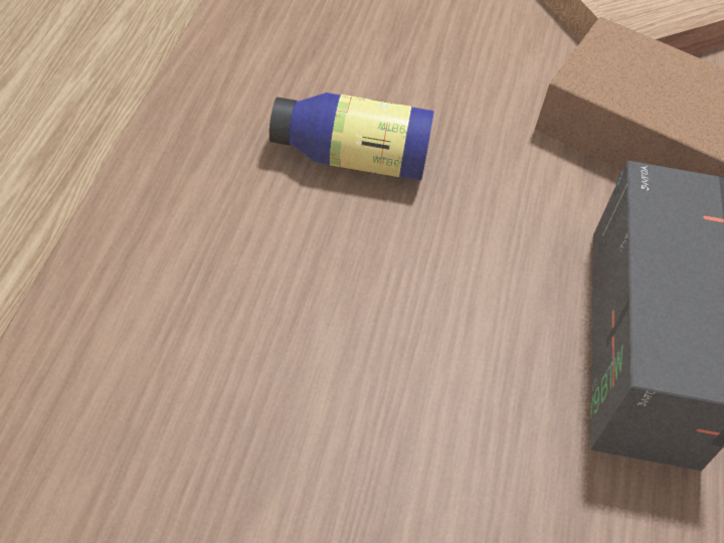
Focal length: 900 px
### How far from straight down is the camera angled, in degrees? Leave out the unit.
37

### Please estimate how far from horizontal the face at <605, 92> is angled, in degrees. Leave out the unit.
0

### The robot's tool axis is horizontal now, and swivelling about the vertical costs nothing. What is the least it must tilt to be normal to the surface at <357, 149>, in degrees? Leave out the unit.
20

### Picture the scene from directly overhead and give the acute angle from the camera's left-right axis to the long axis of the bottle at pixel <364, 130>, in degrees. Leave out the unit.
9

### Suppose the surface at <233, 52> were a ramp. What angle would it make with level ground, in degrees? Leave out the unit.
0

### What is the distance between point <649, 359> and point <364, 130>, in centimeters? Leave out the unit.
22.8

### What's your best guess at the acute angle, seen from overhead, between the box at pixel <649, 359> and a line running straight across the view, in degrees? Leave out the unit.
80

